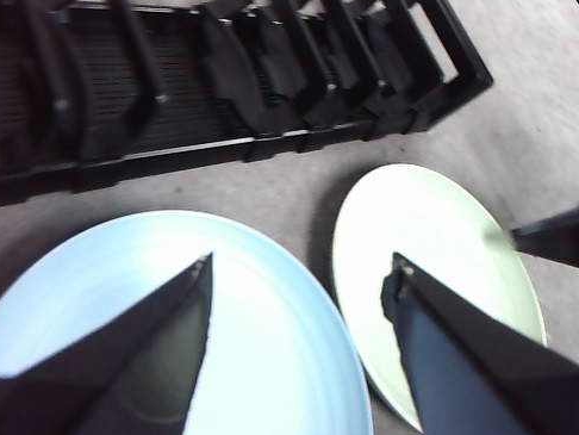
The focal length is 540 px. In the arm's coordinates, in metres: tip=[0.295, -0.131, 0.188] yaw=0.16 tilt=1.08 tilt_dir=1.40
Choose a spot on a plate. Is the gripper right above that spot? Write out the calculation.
Plate: pixel (281, 379)
Where the gripper would land: (100, 429)
Offset right in the picture ≈ 0.094 m
Offset up in the picture ≈ 0.034 m
Picture right, in the arm's axes = (cos(yaw), sin(yaw)) = (cos(0.16), sin(0.16)) = (0.987, 0.159)
Picture up, in the arm's axes = (-sin(yaw), cos(yaw)) = (-0.159, 0.987)
Move = offset right * picture right + offset up * picture up = 0.094 * (0.987, 0.159) + 0.034 * (-0.159, 0.987) = (0.087, 0.049) m
Goal = tip + move = (0.295, -0.131) + (0.087, 0.049) = (0.382, -0.082) m
Length of the move = sqrt(0.087^2 + 0.049^2) = 0.100 m
Lined up (within 0.02 m)? 0.100 >= 0.02, so no
